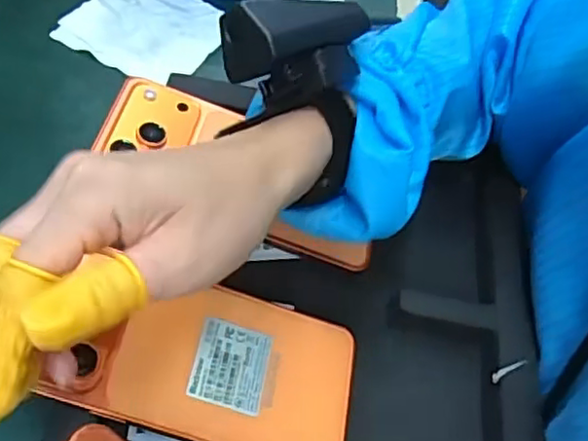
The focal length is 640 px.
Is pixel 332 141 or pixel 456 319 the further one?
pixel 456 319

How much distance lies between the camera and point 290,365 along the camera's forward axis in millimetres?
314

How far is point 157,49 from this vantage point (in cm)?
44.1

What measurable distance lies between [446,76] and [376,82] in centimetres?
5.5

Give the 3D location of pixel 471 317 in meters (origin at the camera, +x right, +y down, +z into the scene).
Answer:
(0.089, 0.049, 0.339)

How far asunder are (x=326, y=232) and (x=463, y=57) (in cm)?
12.0

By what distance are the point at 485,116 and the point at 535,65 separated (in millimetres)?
44

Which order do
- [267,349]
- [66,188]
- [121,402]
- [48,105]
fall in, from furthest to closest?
1. [48,105]
2. [267,349]
3. [121,402]
4. [66,188]

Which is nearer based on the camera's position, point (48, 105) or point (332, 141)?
point (332, 141)

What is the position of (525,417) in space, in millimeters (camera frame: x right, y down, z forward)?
(107, 92, 317)

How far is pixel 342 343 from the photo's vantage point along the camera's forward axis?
0.329 m

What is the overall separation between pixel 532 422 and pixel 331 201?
14.0 cm

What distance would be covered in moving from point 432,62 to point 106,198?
196 millimetres

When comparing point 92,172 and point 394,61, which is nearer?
point 92,172

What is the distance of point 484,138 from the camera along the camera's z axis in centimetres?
36.3

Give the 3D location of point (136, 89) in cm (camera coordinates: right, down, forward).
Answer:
(-9.2, -7.6, 35.9)

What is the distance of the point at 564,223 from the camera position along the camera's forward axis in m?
0.310

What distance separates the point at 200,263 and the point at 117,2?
309 millimetres

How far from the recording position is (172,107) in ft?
1.189

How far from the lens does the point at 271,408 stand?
30.1cm

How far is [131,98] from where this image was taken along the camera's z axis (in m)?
0.355

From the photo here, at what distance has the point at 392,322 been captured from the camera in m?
0.351

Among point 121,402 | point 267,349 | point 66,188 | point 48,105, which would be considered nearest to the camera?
point 66,188
